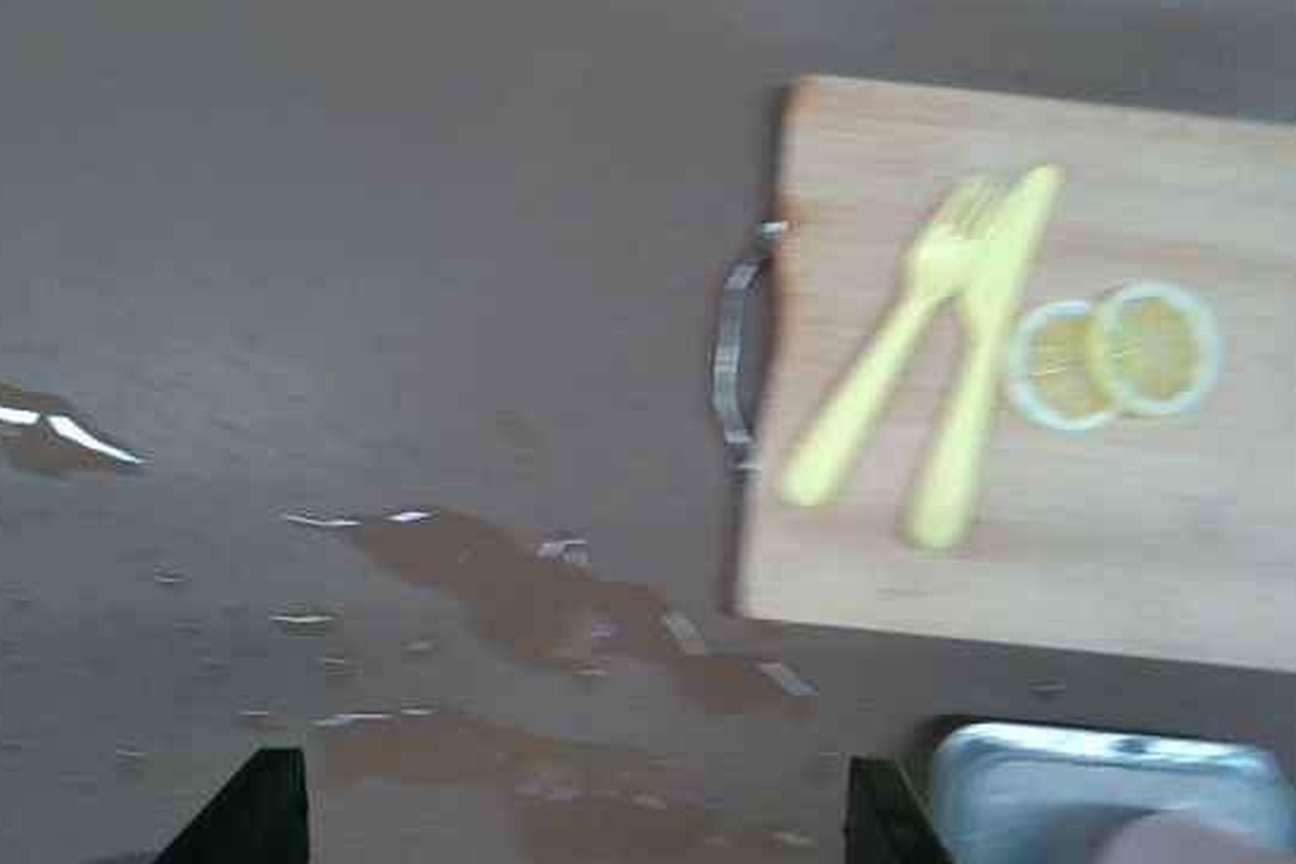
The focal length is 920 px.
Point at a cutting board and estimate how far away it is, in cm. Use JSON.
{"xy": [1216, 532], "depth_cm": 40.1}
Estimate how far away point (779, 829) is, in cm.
41.4
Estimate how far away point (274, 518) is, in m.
0.41
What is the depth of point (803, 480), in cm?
39.6
